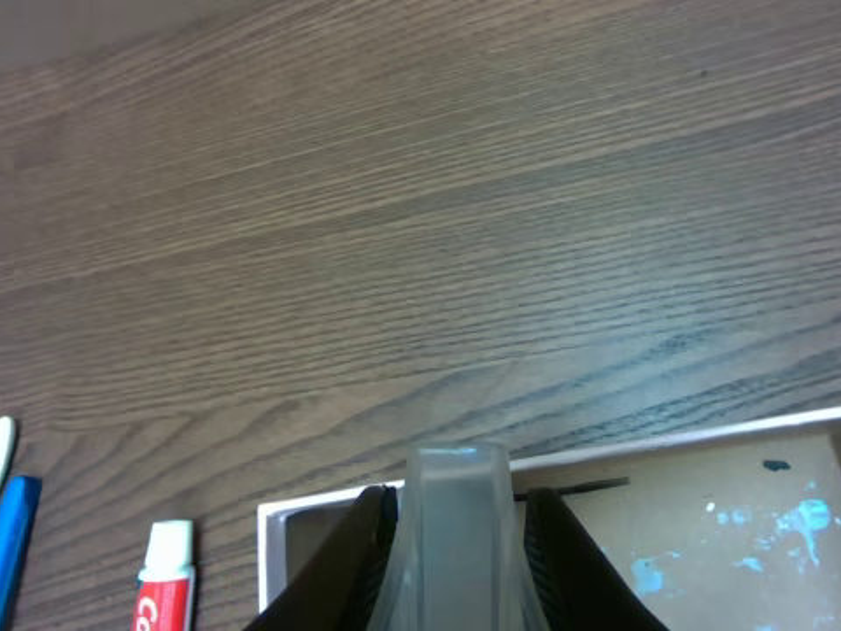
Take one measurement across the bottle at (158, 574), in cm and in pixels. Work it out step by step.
True span ≈ 2.1 cm
Opposite edges: (138, 573), (192, 578)
Span in the image = √((192 - 138)² + (578 - 573)²) = 54 px
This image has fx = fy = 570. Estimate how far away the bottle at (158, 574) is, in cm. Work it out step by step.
Distance = focal length · true span / span in the image = 570 · 2.1 / 54 = 22.2 cm
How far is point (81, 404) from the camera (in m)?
0.292
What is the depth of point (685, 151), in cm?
26.7
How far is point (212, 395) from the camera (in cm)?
27.9
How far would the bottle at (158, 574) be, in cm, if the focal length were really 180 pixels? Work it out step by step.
Distance = focal length · true span / span in the image = 180 · 2.1 / 54 = 7.0 cm
